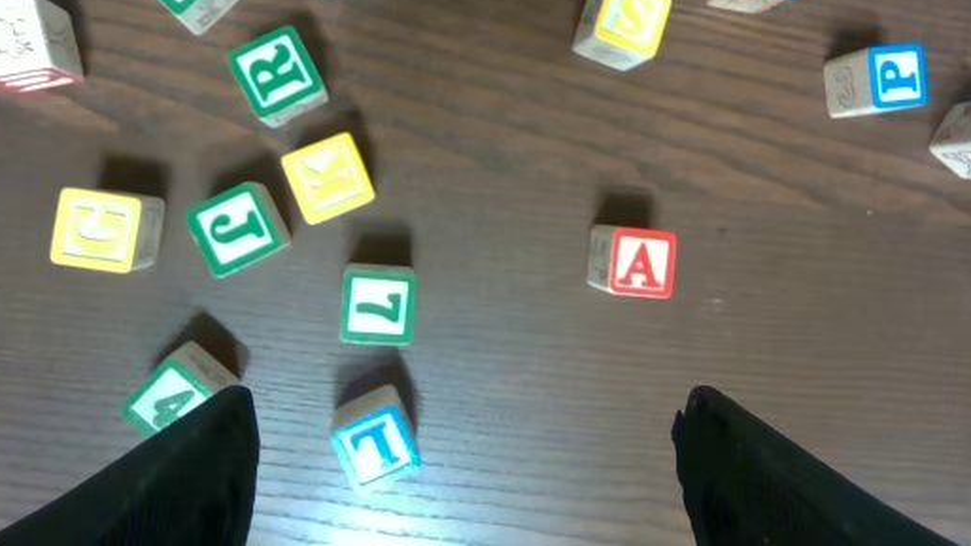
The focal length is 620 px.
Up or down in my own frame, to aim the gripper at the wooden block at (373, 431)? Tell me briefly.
Go down.
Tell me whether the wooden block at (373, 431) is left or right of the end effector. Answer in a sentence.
With the gripper as reference, the wooden block at (373, 431) sits to the left.
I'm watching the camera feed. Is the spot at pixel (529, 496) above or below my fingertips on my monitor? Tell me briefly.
The spot at pixel (529, 496) appears below the fingertips in the picture.
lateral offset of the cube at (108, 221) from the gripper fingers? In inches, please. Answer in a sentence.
The side-to-side move that centers the gripper on the cube at (108, 221) is 5.4 inches left.
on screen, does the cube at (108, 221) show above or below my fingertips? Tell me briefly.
In the photo, the cube at (108, 221) is above the fingertips.
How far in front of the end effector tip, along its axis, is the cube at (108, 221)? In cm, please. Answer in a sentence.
Measured along the approach axis, the fingertips are short of the cube at (108, 221) by 14.0 centimeters.
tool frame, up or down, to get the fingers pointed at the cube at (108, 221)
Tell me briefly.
Move down.
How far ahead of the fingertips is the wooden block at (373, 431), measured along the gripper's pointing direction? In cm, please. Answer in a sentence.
The approach-axis offset between the TCP and the wooden block at (373, 431) is 11.6 centimeters.
